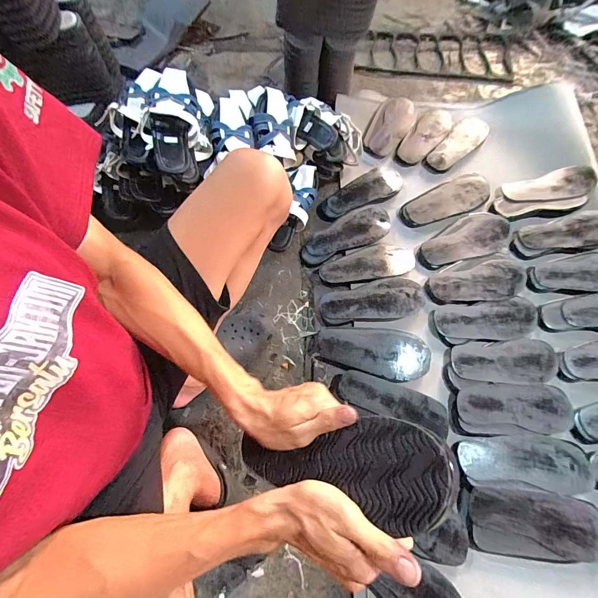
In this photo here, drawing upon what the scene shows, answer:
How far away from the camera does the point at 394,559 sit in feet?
0.863

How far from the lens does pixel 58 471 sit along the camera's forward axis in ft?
0.940

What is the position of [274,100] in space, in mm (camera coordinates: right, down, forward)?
(-60, -478, 777)

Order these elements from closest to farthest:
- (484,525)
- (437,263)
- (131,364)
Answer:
(131,364), (484,525), (437,263)

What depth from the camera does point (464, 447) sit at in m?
0.642

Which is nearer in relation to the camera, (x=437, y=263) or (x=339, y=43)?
(x=437, y=263)

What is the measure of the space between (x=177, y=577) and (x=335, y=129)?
88.0 centimetres

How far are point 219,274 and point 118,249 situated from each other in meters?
0.146

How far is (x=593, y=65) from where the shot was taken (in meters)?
1.069

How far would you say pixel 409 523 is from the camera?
0.898 feet

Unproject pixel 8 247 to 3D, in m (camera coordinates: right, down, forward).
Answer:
(-0.194, -0.034, 0.216)

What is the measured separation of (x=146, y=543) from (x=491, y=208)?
0.983m

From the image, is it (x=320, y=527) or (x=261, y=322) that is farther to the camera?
(x=261, y=322)

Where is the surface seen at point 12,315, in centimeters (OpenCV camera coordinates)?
(-19.3, 1.1, 21.7)

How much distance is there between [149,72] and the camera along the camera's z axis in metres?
0.706

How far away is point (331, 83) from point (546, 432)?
1.065 metres

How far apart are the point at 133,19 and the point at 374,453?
5.320 feet

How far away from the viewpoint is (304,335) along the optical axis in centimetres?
72.4

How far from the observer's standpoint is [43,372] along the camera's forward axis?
0.251m

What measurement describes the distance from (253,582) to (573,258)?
3.258 ft

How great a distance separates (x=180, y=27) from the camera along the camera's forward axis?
1.130 m

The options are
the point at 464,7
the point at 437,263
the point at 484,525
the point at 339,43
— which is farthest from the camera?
the point at 464,7

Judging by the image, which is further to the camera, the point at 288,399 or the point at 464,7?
the point at 464,7
